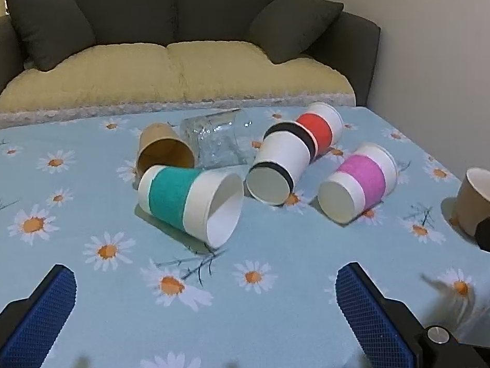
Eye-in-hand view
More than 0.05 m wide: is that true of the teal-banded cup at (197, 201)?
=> yes
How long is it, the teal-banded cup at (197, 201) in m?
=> approx. 0.108 m
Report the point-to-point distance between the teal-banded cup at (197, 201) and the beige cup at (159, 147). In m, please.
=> approx. 0.114 m
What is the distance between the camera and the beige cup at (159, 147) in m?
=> approx. 0.373 m
